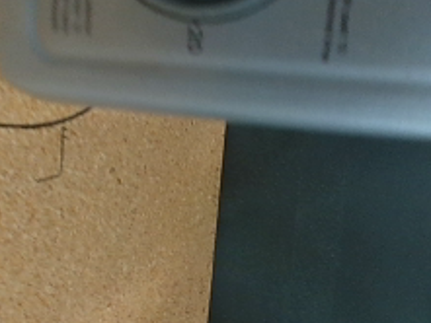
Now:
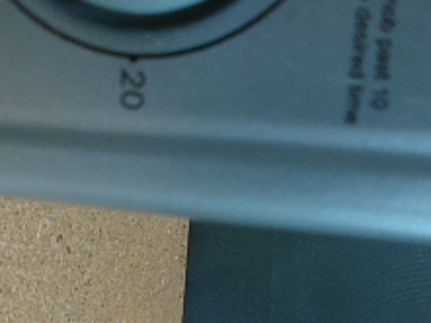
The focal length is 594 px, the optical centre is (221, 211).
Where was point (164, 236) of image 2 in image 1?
[199, 176]
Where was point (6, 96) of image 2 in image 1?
[117, 43]
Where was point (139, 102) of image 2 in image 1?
[199, 48]
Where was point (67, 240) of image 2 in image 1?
[118, 172]
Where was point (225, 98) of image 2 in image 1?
[250, 45]
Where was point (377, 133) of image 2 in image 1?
[340, 67]
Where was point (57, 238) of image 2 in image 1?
[110, 170]
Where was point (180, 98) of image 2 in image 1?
[223, 45]
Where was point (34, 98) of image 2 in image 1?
[134, 45]
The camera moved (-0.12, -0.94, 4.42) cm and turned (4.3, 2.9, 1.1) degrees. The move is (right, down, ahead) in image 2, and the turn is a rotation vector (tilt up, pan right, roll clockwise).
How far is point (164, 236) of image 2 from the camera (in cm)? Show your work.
In image 1: (199, 176)
Lens distortion: small
With the camera's turn undone = (199, 176) rotated by (-4.3, -2.9, -1.1) degrees = (169, 221)
Parallax in y = 221 - 236 = -15 px
Pixels from centre = 221 - 211 = 10 px
Depth = (focal length * move down - pixels from centre * move ahead) / parallax = (594 * (-0.94) - 10 * 4.42) / (-15) = (-558.36 - 44.2) / (-15) = -602.56 / (-15) = 40.2 cm
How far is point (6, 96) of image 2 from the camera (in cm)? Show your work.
In image 1: (117, 43)
Lens distortion: small
With the camera's turn undone = (117, 43) rotated by (-4.3, -2.9, -1.1) degrees = (85, 91)
Parallax in x = 85 - 6 = 79 px
Pixels from centre = 85 - 221 = -136 px
Depth = (focal length * move right - pixels from centre * move ahead) / parallax = (594 * (-0.12) - (-136) * 4.42) / 79 = (-71.28 - (-601.12)) / 79 = 529.84 / 79 = 6.7 cm
